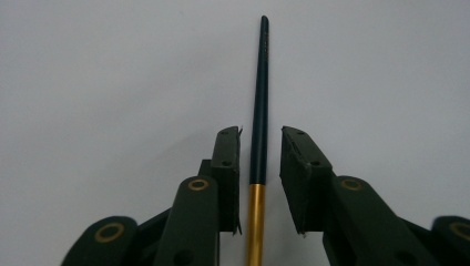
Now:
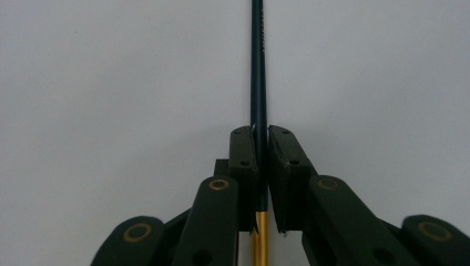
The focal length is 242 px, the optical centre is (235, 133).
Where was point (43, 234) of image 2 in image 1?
[57, 177]
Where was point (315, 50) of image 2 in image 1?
[322, 69]
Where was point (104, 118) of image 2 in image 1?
[140, 92]
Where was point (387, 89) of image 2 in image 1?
[382, 106]
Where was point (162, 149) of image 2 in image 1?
[181, 123]
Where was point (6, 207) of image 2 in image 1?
[35, 148]
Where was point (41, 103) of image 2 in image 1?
[93, 74]
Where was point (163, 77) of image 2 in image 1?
[196, 70]
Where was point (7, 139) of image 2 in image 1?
[57, 95]
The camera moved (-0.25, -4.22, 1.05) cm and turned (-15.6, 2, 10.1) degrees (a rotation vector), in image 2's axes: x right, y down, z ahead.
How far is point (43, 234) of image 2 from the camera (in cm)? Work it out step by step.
Same point in image 1: (57, 177)
Lens distortion: small
With the camera's turn undone = (57, 177) rotated by (15.6, -2, -10.1) degrees = (54, 142)
Disparity in y = 142 - 234 = -92 px
Pixels from centre = 142 - 133 = 9 px
Depth = (focal length × move down - pixels from centre × move ahead) / disparity = (242 × (-4.22) - 9 × 1.05) / (-92) = (-1021.24 - 9.45) / (-92) = -1030.69 / (-92) = 11.2 cm
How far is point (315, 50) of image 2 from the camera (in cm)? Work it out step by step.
Same point in image 1: (322, 69)
Lens distortion: small
With the camera's turn undone = (322, 69) rotated by (15.6, -2, -10.1) degrees = (303, -24)
Disparity in y = -24 - 50 = -74 px
Pixels from centre = -24 - 133 = -157 px
Depth = (focal length × move down - pixels from centre × move ahead) / disparity = (242 × (-4.22) - (-157) × 1.05) / (-74) = (-1021.24 - (-164.85)) / (-74) = -856.39 / (-74) = 11.6 cm
